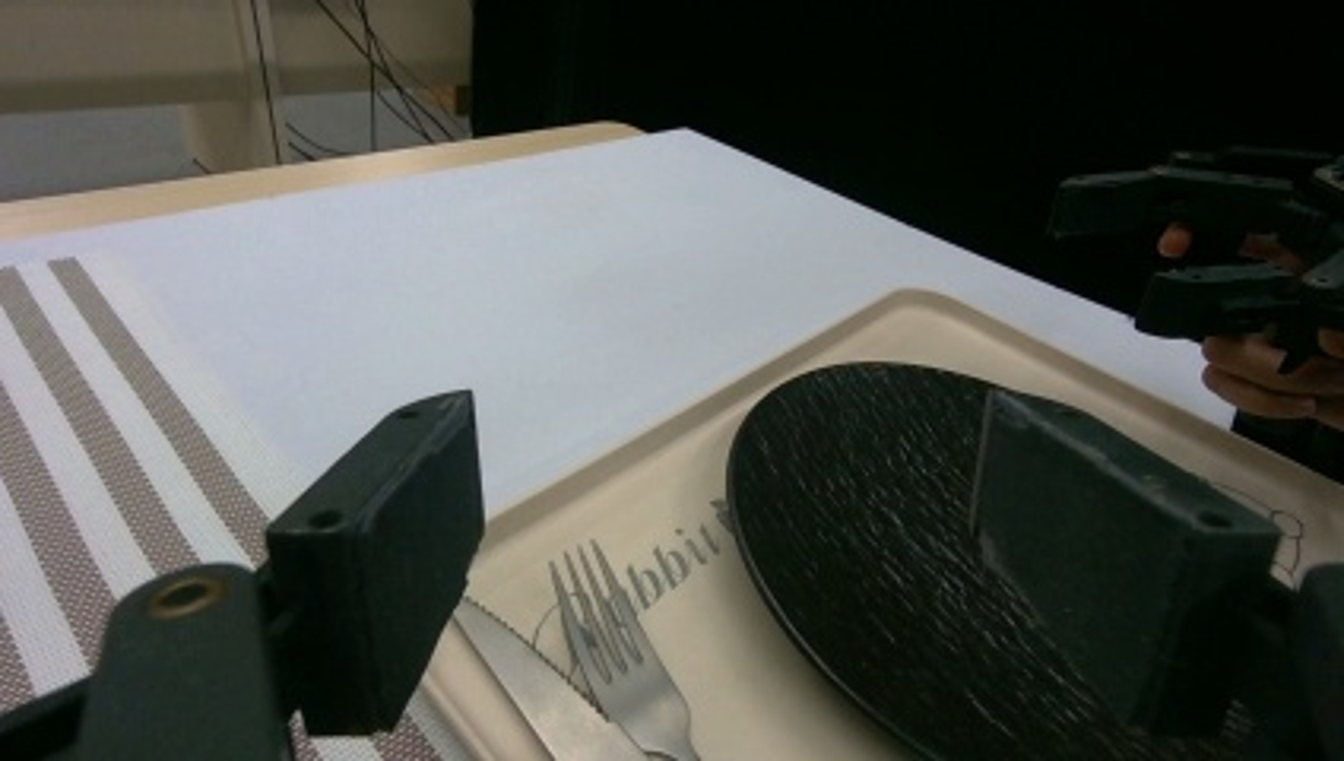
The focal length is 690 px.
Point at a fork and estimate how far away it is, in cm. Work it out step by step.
Location: (632, 686)
Edge pixels: (588, 679), (652, 644)
Span in the image = √((652 − 588)² + (679 − 644)²) = 73 px
Physical span ≈ 2.3 cm
Depth = focal length × physical span ÷ span in the image = 690 × 2.3 ÷ 73 = 21.7 cm
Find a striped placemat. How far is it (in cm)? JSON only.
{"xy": [147, 480], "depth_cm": 24.2}
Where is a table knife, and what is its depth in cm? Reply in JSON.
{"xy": [515, 670], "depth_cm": 20.6}
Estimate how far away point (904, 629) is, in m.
0.228
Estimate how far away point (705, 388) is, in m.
0.344
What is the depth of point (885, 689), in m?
0.199
